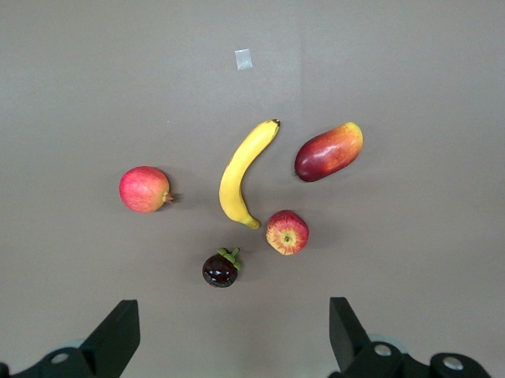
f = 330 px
For alignment with the banana at (262, 134), is a rightward move of the end effector required? -> Yes.
Distance, please: fingertips to the small red apple at (288, 232). No need to be exact. Spell it out. -> Fourteen inches.
In its own camera frame, must the tool tip rise or drop to point straight at the banana at (262, 134)? -> Up.
How far is the banana at (262, 134) in front of your fingers, counting only the gripper's forward direction? No need to be exact. Spell it out. -> Fourteen inches.
